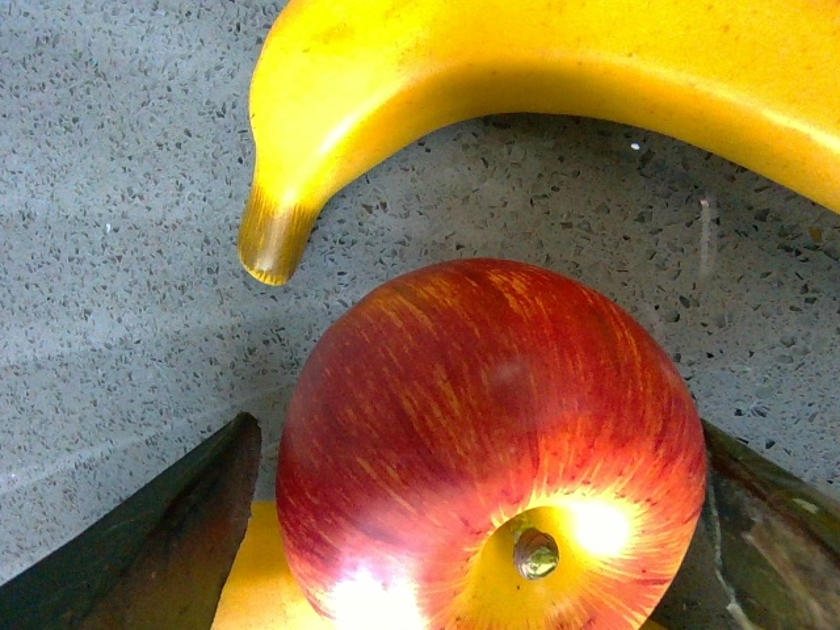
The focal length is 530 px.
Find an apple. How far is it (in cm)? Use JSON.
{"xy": [491, 469], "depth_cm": 6.6}
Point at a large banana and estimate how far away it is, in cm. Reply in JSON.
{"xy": [357, 78], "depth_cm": 10.3}
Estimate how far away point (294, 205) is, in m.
0.13
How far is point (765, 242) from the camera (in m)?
0.11
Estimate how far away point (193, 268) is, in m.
0.17
